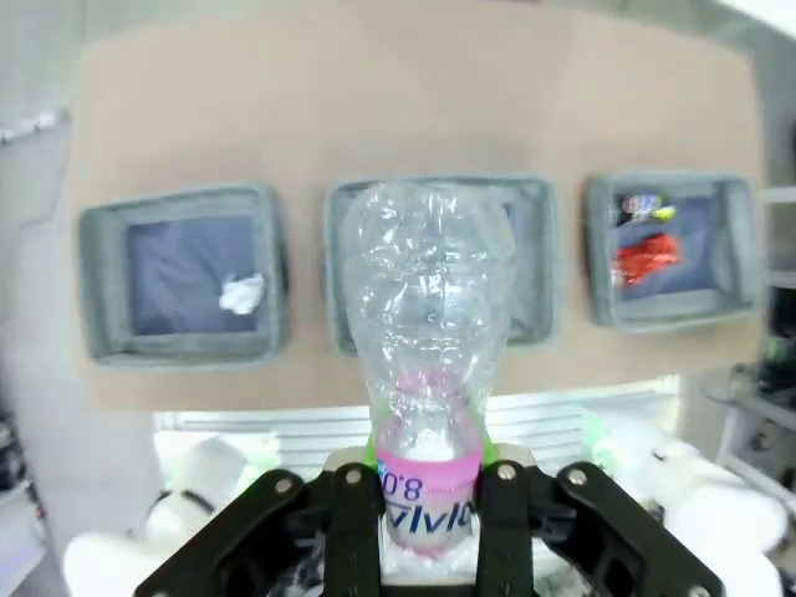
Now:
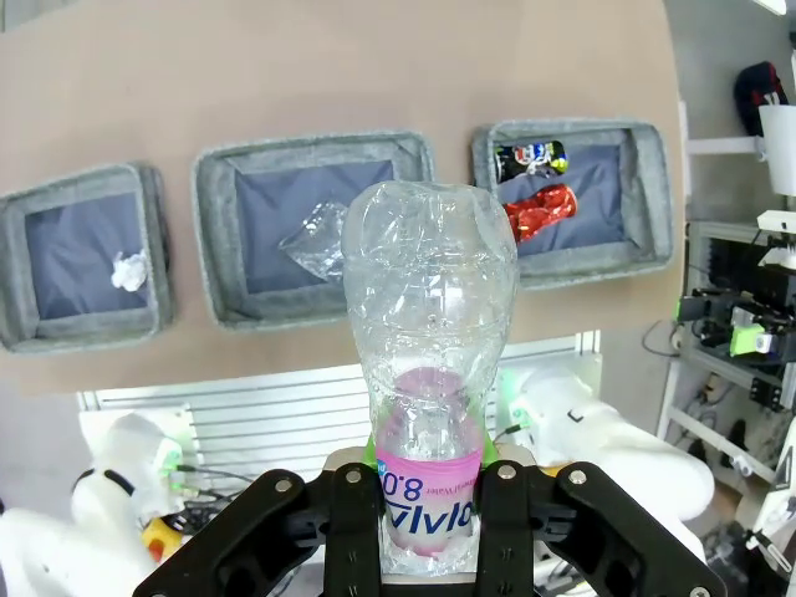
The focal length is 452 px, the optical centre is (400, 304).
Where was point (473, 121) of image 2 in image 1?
[588, 169]
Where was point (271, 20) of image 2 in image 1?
[395, 55]
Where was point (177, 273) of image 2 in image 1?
[292, 299]
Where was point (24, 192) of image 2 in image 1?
[129, 202]
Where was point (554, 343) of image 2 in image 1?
[638, 386]
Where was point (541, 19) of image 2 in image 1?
[643, 71]
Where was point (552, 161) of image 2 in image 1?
[655, 210]
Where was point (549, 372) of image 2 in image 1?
[632, 414]
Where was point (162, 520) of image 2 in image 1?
hidden
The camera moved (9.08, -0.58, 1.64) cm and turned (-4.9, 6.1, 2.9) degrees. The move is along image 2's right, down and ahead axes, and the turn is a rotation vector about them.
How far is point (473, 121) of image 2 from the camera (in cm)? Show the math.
Same point in image 1: (588, 169)
Lens distortion: too large to triangulate
Depth by eye: about 58.9 cm
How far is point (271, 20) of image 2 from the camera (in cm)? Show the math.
Same point in image 1: (395, 55)
Lens distortion: too large to triangulate
Depth by eye: about 50.7 cm
